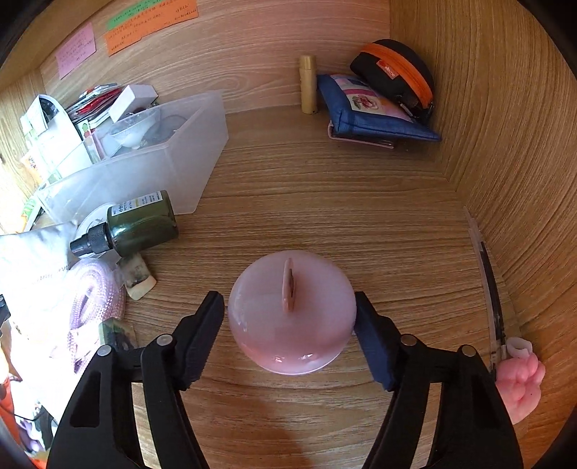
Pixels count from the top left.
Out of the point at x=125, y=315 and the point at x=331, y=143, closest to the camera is the point at x=125, y=315.
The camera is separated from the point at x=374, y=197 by 0.184 m.
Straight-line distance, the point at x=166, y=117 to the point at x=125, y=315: 0.262 m.
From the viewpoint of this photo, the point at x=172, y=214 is 0.148 m away.
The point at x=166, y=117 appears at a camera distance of 0.247 m.
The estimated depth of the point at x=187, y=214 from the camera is 0.189 m.
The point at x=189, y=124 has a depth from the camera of 0.154 m.
